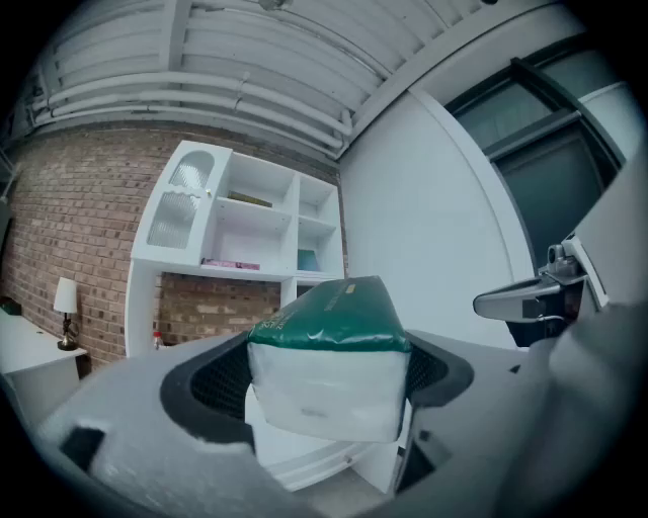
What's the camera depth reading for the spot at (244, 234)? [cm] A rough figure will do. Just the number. 86
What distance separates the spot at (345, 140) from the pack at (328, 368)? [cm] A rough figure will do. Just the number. 175
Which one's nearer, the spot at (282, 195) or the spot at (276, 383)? spot at (276, 383)
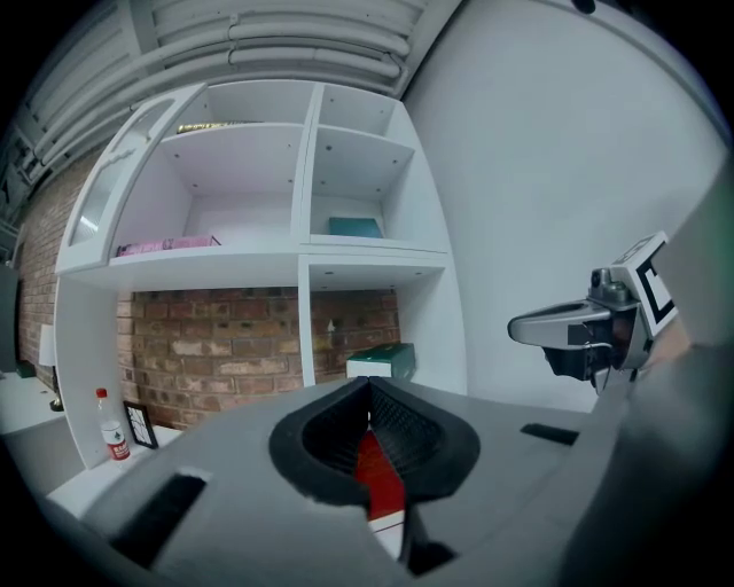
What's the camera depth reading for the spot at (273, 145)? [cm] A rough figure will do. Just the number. 31
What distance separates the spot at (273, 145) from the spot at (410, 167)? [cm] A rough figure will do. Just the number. 36
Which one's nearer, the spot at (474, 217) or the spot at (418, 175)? spot at (418, 175)
